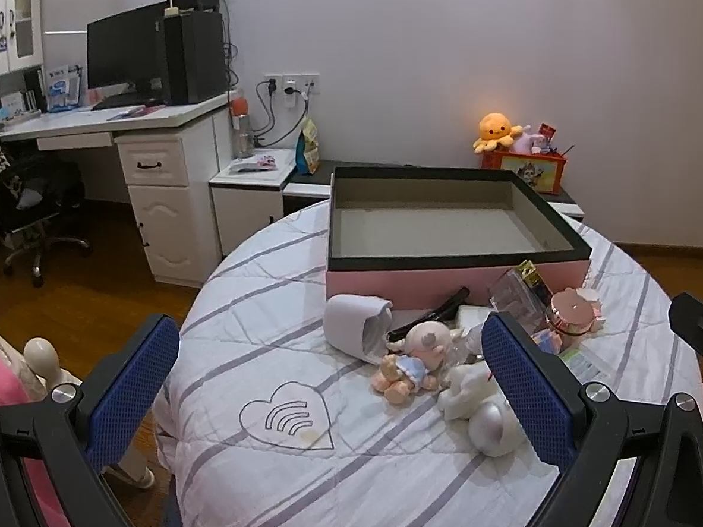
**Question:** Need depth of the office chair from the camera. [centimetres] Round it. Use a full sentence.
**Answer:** The camera's distance to the office chair comes out to 133 cm.

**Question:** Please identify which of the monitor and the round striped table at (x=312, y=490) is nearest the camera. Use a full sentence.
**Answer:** Measured from the camera, the closer of the monitor and the round striped table is the round striped table.

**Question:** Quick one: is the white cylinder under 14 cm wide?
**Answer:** yes

